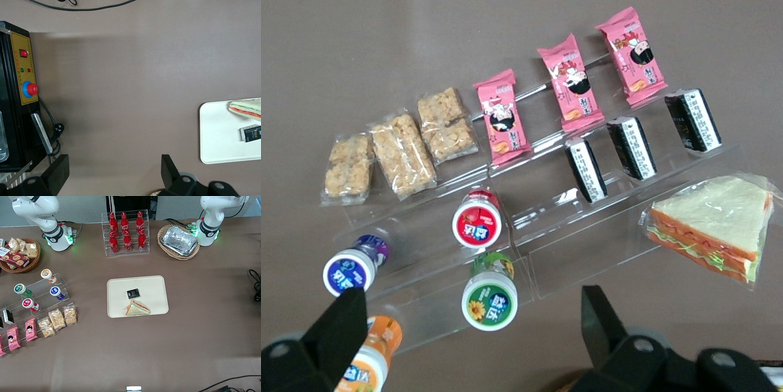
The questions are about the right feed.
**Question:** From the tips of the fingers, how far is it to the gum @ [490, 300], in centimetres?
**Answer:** It's 21.8 cm.

